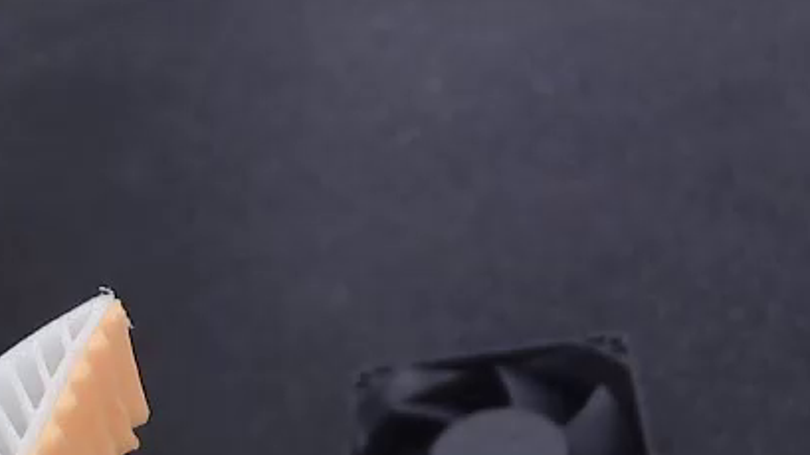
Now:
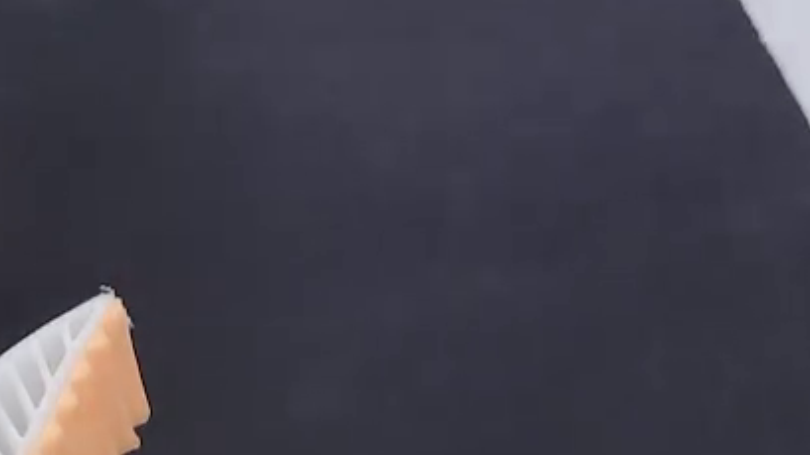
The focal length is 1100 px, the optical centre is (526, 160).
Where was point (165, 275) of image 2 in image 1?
[189, 193]
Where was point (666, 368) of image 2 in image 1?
[731, 246]
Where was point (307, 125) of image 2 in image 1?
[350, 67]
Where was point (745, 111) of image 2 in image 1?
[806, 36]
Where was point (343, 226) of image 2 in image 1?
[382, 142]
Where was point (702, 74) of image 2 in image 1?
[760, 9]
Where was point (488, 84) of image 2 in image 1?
[539, 26]
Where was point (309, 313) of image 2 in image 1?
[340, 216]
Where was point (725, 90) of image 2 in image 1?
[785, 20]
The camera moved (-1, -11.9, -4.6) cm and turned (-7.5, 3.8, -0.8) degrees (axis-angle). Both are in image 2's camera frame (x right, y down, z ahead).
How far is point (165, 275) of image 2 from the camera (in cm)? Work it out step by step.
Same point in image 1: (189, 193)
Lens distortion: too large to triangulate
Estimated depth ≈ 56.9 cm
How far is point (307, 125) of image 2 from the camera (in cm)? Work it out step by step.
Same point in image 1: (350, 67)
Lens distortion: small
Without the rotation = (350, 67) rotated by (7.5, -3.8, 0.8) degrees = (272, -86)
Disparity in y = -86 − 125 = -211 px
Pixels from centre = -86 − 160 = -246 px
Depth = (focal length × move down − pixels from centre × move ahead) ÷ disparity = (1100 × (-11.9) − (-246) × (-4.6)) ÷ (-211) = (-13090 − 1131.6) ÷ (-211) = -14221.6 ÷ (-211) = 67.4 cm
